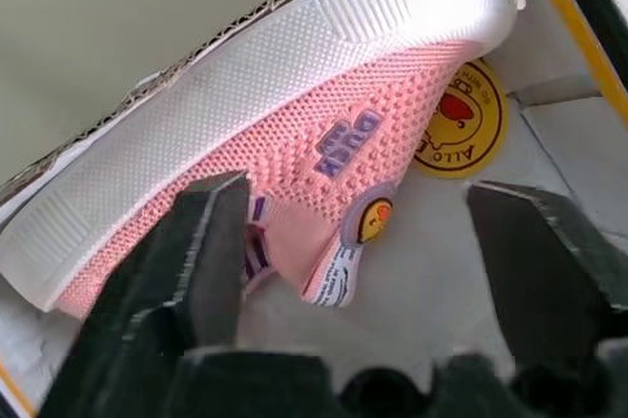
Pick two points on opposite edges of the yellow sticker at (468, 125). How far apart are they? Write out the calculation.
Real size ≈ 4.1 cm
Edge pixels: (443, 176), (493, 77)
Size in the image = √((493 − 443)² + (176 − 77)²) = 111 px
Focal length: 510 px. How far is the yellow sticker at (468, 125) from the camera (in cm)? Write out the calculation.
Distance from the camera = focal length × real size ÷ size in the image = 510 × 4.1 ÷ 111 = 18.8 cm
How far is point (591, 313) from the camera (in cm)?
6.7
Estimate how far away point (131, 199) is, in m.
0.11
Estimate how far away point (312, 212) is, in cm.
13.9
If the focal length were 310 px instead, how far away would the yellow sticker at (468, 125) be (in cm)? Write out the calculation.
Distance from the camera = focal length × real size ÷ size in the image = 310 × 4.1 ÷ 111 = 11.5 cm
